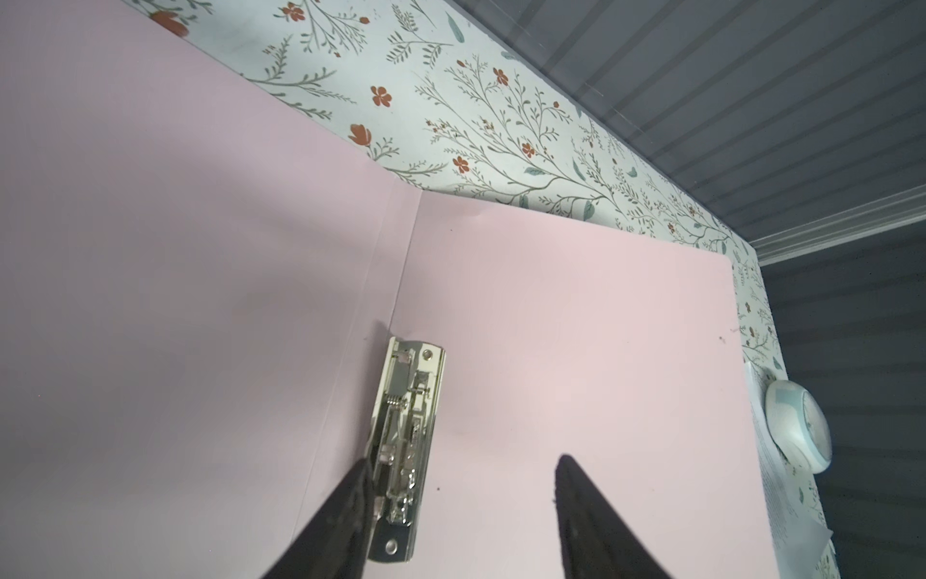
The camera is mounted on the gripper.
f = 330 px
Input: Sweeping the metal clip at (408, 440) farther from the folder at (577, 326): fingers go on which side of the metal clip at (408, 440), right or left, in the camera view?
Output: Right
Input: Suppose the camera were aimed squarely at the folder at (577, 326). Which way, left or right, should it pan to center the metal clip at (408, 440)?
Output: Left
